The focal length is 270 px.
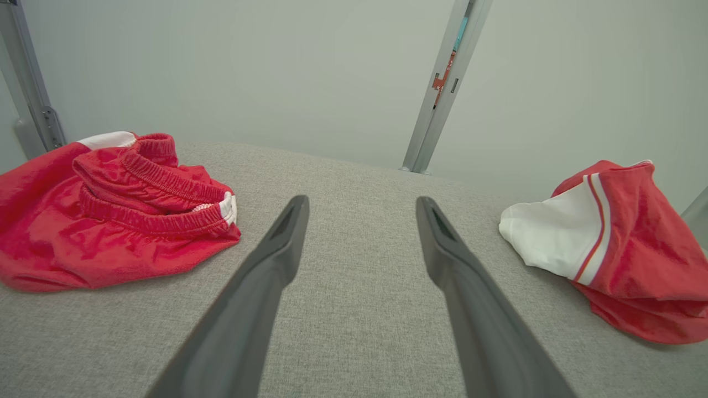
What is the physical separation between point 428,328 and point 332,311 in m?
0.078

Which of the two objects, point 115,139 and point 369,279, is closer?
point 369,279

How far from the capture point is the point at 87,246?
7.78 inches

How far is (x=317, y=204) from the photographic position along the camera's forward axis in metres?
0.317

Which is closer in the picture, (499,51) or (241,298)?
(241,298)

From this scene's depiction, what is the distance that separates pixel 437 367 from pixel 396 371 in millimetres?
31

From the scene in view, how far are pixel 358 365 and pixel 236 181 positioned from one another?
248mm

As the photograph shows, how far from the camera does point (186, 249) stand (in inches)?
8.64

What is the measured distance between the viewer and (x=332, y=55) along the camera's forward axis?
0.628 m

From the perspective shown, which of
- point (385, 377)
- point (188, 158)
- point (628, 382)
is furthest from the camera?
point (188, 158)

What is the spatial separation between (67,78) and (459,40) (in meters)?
0.971

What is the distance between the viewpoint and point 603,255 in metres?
0.241

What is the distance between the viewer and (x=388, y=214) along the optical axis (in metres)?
0.325

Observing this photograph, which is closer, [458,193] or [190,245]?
[190,245]

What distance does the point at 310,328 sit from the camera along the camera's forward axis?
0.196 meters

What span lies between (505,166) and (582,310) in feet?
1.959

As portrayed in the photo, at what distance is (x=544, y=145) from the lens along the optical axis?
0.744 metres

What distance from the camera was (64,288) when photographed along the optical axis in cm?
18.1

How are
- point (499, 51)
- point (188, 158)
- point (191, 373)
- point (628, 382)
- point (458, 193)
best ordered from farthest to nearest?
point (499, 51) → point (458, 193) → point (188, 158) → point (628, 382) → point (191, 373)

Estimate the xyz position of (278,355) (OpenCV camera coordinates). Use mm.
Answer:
(-50, 110, 177)

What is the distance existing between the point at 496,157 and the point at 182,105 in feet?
2.826

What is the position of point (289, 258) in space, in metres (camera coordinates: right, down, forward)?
(-0.019, 0.021, 0.082)

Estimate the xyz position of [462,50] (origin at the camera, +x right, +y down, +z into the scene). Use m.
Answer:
(0.255, -0.328, 0.624)
